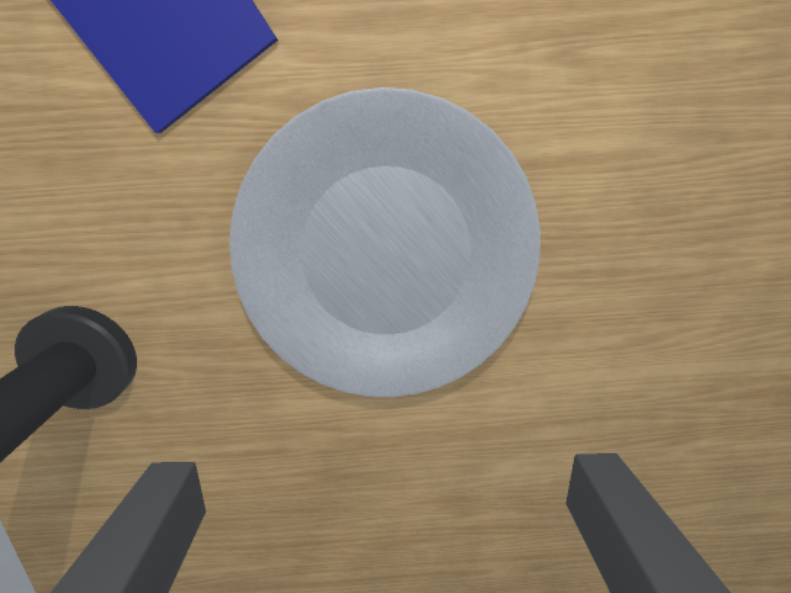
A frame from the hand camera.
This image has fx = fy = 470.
To line the gripper up with the tile, it needs to move 5.7 inches to the left.
To line the gripper up with the spot at pixel <348, 220>, it needs to move 1.1 inches to the left.
To line the gripper up with the spot at pixel <753, 79>, it needs to move 11.0 inches to the right.
To line the gripper up with the spot at pixel <517, 414>, it needs to move 5.1 inches to the right.
Seen from the wrist camera, the tile sits off the gripper axis vertically, at 4.9 inches up.
The separation between the fingertips and the plate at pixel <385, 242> measures 12.0 inches.
